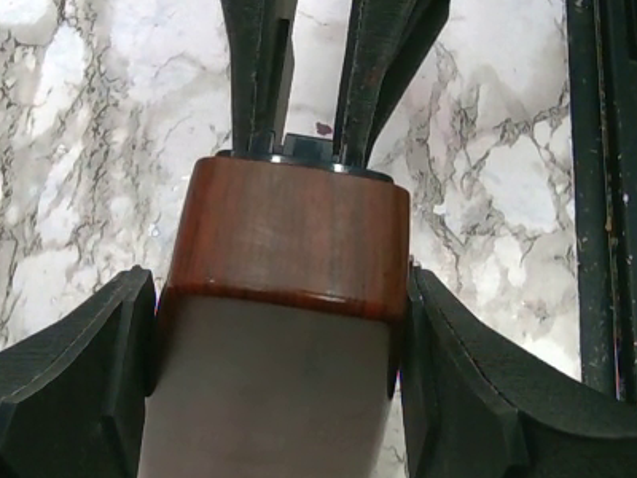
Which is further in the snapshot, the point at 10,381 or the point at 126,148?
the point at 126,148

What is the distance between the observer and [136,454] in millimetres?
120

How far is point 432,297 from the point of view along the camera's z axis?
0.12 m

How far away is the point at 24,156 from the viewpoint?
32.1cm

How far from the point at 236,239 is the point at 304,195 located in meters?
0.01

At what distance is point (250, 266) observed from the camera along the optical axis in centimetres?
9.6

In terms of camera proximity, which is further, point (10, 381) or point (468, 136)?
point (468, 136)

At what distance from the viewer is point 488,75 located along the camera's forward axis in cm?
36.6

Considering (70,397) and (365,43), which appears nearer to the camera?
(70,397)

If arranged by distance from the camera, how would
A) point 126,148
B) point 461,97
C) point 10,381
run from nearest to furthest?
point 10,381
point 126,148
point 461,97

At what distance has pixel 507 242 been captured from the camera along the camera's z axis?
32.4cm

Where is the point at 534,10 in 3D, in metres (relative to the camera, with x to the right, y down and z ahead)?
(0.137, -0.145, 0.389)

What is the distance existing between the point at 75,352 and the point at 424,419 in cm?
5.9

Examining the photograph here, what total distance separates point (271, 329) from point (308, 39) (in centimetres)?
29.8

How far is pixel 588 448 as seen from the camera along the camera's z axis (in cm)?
4.9

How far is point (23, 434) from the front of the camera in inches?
2.85

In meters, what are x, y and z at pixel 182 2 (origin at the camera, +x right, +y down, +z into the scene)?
(-0.082, -0.143, 0.369)

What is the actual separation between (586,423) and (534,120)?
319mm

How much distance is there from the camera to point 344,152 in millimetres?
138

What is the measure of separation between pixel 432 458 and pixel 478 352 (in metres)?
0.02

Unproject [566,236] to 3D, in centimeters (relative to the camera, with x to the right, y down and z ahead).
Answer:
(12.9, -0.1, 32.8)

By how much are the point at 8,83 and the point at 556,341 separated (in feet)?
1.05

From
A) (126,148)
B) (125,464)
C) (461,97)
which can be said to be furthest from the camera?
(461,97)
